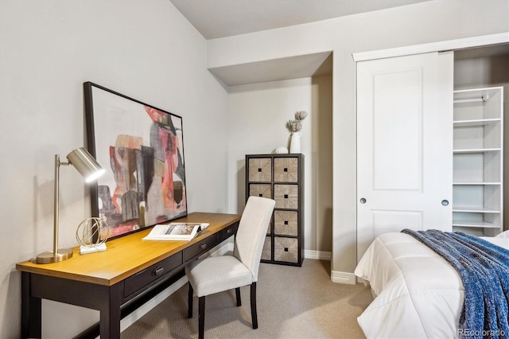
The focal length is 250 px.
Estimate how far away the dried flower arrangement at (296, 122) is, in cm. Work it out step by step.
Opposite edges: (306, 111), (289, 131)
True size ≈ 35.2 cm
Size in pixels = sqrt((306 - 289)^2 + (131 - 111)^2) = 26 px
Distance from the camera = focal length * true size / size in pixels = 250 * 35.2 / 26 = 338.5 cm
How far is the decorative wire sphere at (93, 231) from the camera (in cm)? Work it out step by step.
Opposite edges: (75, 232), (110, 232)
True size ≈ 21.0 cm
Size in pixels = 110 - 75 = 35 px
Distance from the camera = focal length * true size / size in pixels = 250 * 21.0 / 35 = 150.0 cm
